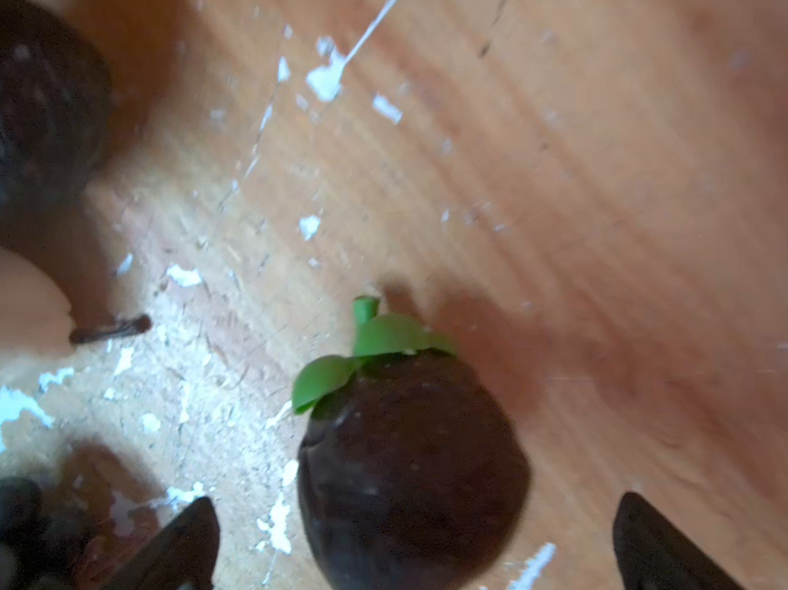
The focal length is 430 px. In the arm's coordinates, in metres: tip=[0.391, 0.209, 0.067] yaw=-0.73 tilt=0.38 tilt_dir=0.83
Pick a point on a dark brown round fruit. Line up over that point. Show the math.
Dark brown round fruit: at (411, 539)
Spot straight below the gripper: (420, 519)
Error right in the image ≈ -0.001 m
Error up in the image ≈ 0.001 m
Image right, in the arm's axes = (cos(yaw), sin(yaw)) = (cos(-0.73), sin(-0.73)) = (0.745, -0.667)
Image up, in the arm's axes = (-sin(yaw), cos(yaw)) = (0.667, 0.745)
Move = error right × image right + error up × image up = -0.001 × (0.745, -0.667) + 0.001 × (0.667, 0.745) = (0.000, 0.001) m
New position = tip + move = (0.391, 0.209) + (0.000, 0.001) = (0.391, 0.210) m
Length of the move = √(0.000² + 0.001²) = 0.001 m
Lined up already (within 0.02 m)? 0.001 < 0.02, so yes
